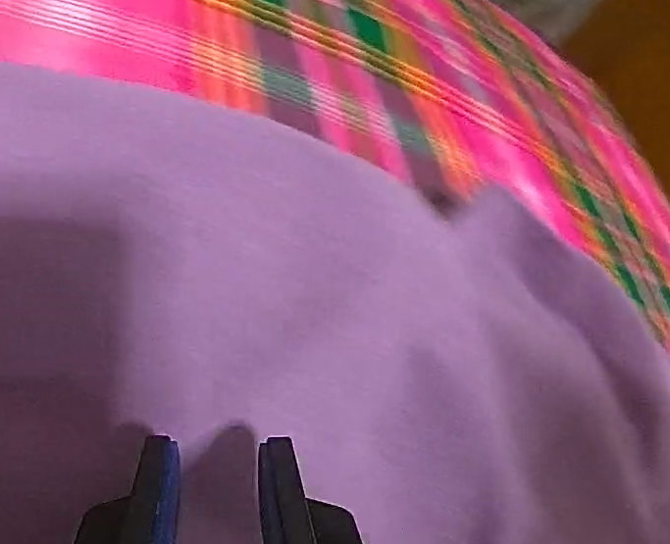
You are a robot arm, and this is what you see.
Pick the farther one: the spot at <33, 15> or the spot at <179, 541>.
the spot at <33, 15>

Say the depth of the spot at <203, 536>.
~11.8 cm

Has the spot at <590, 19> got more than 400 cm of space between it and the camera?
no

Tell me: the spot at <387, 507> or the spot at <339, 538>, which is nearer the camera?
the spot at <339, 538>

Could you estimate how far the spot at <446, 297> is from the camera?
~20.6 cm

